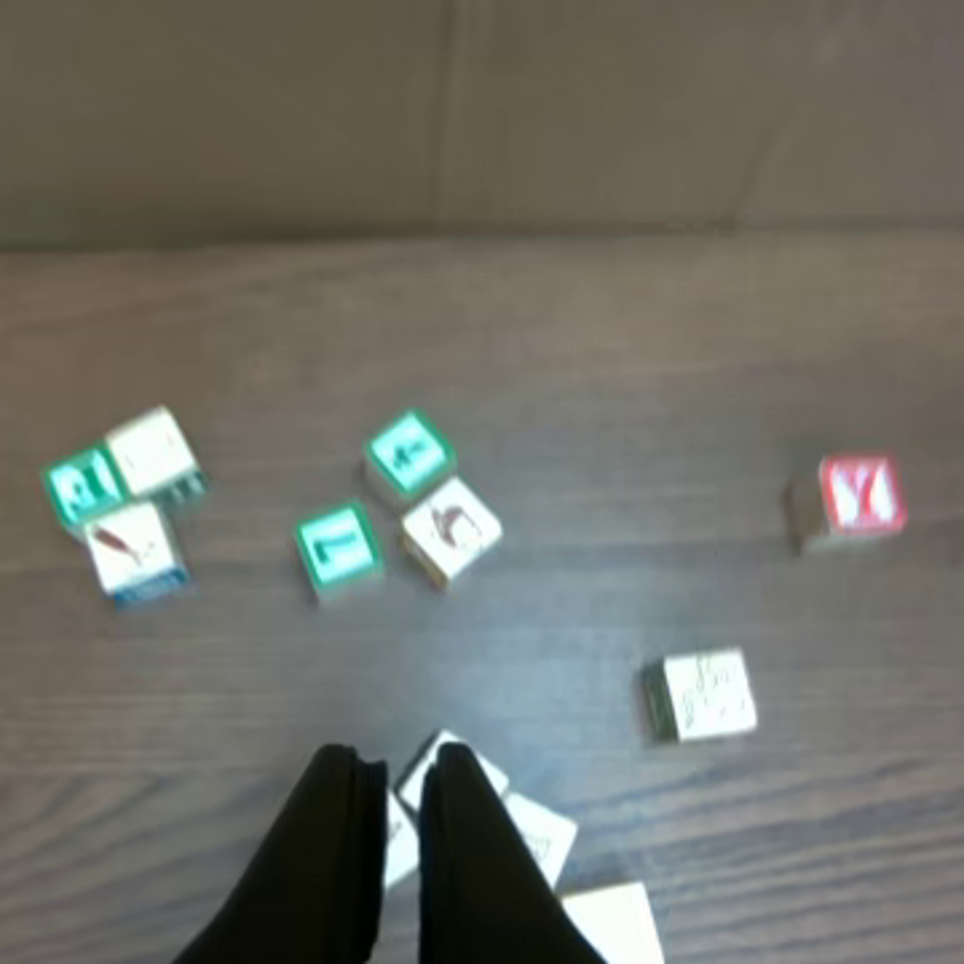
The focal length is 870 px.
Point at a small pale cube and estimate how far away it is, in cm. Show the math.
Pixel: (453, 531)
Edges: (416, 562), (481, 502)
Size in the image = √((481 - 416)² + (562 - 502)²) = 88 px
Actual size ≈ 3.6 cm
Depth = focal length × actual size / size in the image = 870 × 3.6 / 88 = 35.6 cm
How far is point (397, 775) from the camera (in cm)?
35.3
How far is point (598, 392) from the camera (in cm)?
40.6
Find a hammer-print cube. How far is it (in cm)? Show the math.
Pixel: (697, 684)
Edges: (650, 703), (749, 689)
Size in the image = √((749 - 650)² + (703 - 689)²) = 100 px
Actual size ≈ 3.7 cm
Depth = focal length × actual size / size in the image = 870 × 3.7 / 100 = 32.2 cm
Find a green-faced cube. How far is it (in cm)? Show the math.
Pixel: (411, 453)
Edges: (384, 432), (428, 489)
Size in the image = √((428 - 384)² + (489 - 432)²) = 72 px
Actual size ≈ 3.1 cm
Depth = focal length × actual size / size in the image = 870 × 3.1 / 72 = 37.5 cm
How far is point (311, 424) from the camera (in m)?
0.405
